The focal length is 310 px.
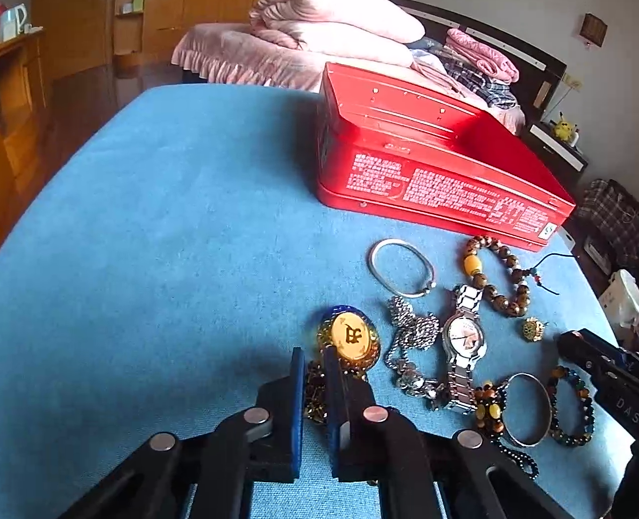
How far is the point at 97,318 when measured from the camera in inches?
4.93

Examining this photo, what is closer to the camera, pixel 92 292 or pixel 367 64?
pixel 92 292

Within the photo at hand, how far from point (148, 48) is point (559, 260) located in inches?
134.41

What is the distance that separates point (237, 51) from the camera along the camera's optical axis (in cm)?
108.6

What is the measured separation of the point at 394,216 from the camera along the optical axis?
0.741ft

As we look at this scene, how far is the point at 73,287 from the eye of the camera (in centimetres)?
13.2

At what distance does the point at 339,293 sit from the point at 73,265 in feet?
0.538

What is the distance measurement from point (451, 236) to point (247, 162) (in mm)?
179

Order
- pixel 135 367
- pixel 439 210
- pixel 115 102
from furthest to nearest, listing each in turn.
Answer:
pixel 115 102
pixel 439 210
pixel 135 367

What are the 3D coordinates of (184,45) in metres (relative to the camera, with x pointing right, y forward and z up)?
(-0.907, 1.561, 1.485)

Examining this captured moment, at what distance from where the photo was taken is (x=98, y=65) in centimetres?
214.9

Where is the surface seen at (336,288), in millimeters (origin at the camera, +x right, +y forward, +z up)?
(10, 172, -16)

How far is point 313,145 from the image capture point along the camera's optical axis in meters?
0.284

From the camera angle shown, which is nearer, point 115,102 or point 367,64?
point 367,64

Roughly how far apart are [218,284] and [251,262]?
24 millimetres

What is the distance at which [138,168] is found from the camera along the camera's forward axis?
0.701 feet

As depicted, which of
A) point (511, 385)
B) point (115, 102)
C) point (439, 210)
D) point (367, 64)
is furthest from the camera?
point (115, 102)

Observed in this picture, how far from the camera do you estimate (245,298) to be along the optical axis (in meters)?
0.155

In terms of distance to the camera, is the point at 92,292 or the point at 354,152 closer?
the point at 92,292

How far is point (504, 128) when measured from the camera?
323mm

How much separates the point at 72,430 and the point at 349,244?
19.2cm

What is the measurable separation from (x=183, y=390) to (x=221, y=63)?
1535mm

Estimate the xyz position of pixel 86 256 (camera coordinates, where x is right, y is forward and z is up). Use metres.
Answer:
(-0.143, 0.148, 0.004)
